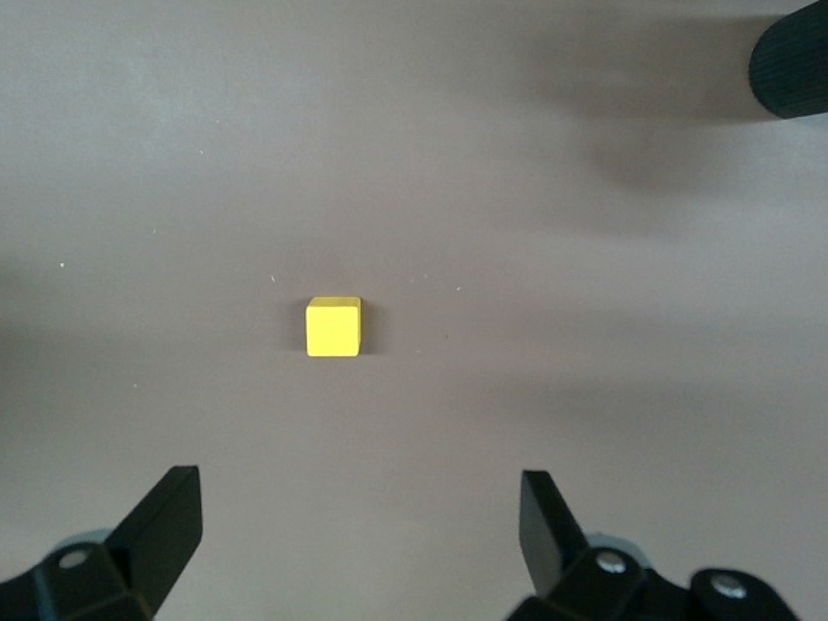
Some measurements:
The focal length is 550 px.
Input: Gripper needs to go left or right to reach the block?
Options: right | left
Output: left
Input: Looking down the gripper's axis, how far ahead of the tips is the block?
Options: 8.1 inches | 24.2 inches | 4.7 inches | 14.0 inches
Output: 14.0 inches
